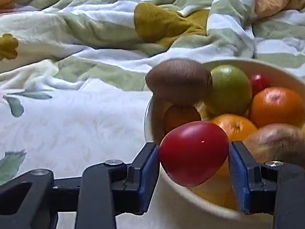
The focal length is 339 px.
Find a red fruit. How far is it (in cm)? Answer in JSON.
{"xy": [193, 154], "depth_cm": 14.2}
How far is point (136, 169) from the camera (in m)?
0.112
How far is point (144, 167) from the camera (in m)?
0.116
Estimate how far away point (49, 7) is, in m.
0.767
